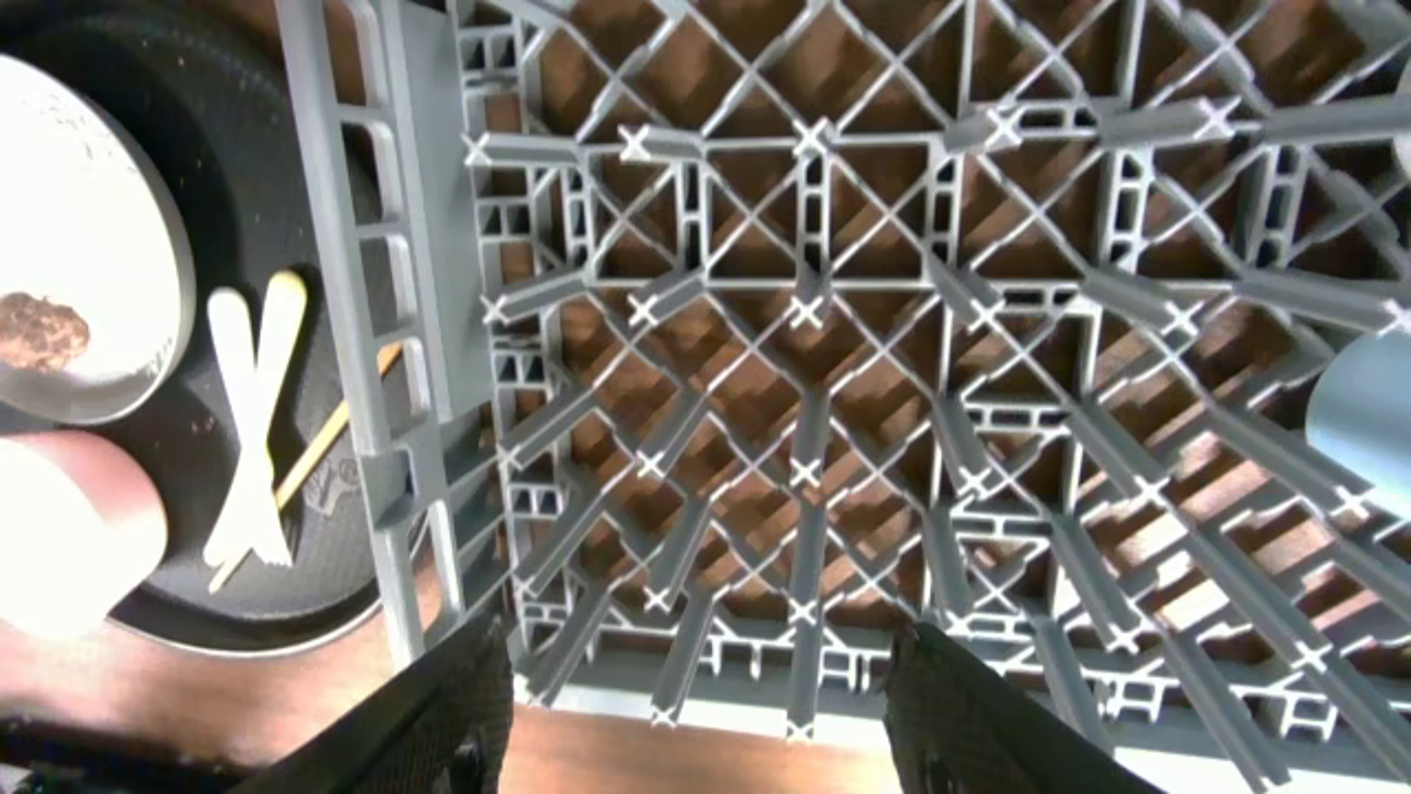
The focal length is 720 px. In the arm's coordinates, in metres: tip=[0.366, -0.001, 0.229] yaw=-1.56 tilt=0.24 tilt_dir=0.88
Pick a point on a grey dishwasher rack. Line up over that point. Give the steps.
Grey dishwasher rack: pixel (805, 309)
Spot straight below the gripper: (802, 335)
Offset right in the image: about 0.005 m
Offset up in the image: about 0.023 m
Image right, in the arm's axes = (cos(yaw), sin(yaw)) = (cos(-1.56), sin(-1.56)) = (0.011, -1.000)
Image up, in the arm's axes = (-sin(yaw), cos(yaw)) = (1.000, 0.011)
Move = offset right * image right + offset up * image up = 0.005 * (0.011, -1.000) + 0.023 * (1.000, 0.011) = (0.023, -0.005) m
Goal = tip + move = (0.366, -0.001) + (0.023, -0.005) = (0.389, -0.006) m
Distance to move = sqrt(0.023^2 + (-0.005)^2) = 0.024 m
Lined up before the move (within 0.02 m)? 0.024 >= 0.02, so no
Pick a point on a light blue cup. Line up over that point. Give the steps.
Light blue cup: pixel (1368, 420)
Spot straight below the gripper: (802, 335)
Offset right in the image: about 0.195 m
Offset up in the image: about -0.013 m
Image right, in the arm's axes = (cos(yaw), sin(yaw)) = (cos(-1.56), sin(-1.56)) = (0.011, -1.000)
Image up, in the arm's axes = (-sin(yaw), cos(yaw)) = (1.000, 0.011)
Move = offset right * image right + offset up * image up = 0.195 * (0.011, -1.000) + (-0.013) * (1.000, 0.011) = (-0.011, -0.195) m
Goal = tip + move = (0.366, -0.001) + (-0.011, -0.195) = (0.355, -0.196) m
Distance to move = sqrt((-0.011)^2 + (-0.195)^2) = 0.195 m
Lined up before the move (within 0.02 m)? 0.195 >= 0.02, so no
